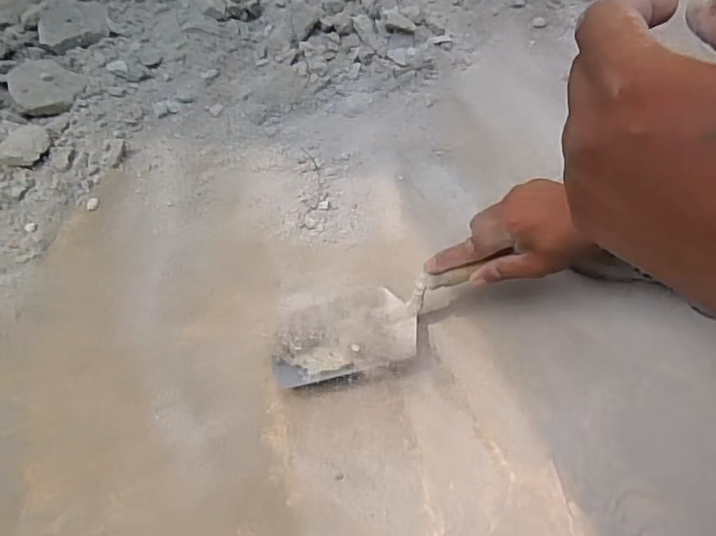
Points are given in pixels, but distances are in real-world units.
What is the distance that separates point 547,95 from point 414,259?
337mm

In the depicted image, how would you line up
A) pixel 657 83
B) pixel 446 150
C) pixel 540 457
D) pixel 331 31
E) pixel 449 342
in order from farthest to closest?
pixel 331 31
pixel 446 150
pixel 449 342
pixel 540 457
pixel 657 83

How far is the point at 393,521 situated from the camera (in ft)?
1.520

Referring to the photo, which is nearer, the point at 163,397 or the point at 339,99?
the point at 163,397

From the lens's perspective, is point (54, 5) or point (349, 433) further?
point (54, 5)

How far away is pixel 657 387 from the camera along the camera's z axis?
20.57 inches

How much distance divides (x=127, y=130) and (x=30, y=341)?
0.926 feet

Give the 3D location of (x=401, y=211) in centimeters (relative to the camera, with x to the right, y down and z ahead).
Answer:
(5.0, -6.5, 63.7)

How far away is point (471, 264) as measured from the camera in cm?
49.8

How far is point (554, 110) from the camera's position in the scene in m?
0.733

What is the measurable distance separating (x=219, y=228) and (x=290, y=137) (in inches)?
6.21

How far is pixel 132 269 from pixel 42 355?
11.6 cm

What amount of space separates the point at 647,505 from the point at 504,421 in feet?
0.439

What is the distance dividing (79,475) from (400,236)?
1.251 feet

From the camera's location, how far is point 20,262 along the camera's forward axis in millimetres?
584

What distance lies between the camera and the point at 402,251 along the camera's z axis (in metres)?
0.605

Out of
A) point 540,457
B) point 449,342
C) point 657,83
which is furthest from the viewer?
point 449,342

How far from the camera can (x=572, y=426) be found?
1.682ft

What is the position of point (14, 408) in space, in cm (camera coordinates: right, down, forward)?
(-31.2, 12.7, 51.1)

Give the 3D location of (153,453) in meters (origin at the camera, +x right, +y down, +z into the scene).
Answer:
(-0.179, 0.163, 0.490)

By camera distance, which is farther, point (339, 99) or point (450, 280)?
point (339, 99)

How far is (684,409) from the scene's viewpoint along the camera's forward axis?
508mm

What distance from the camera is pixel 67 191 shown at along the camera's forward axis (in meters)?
0.633
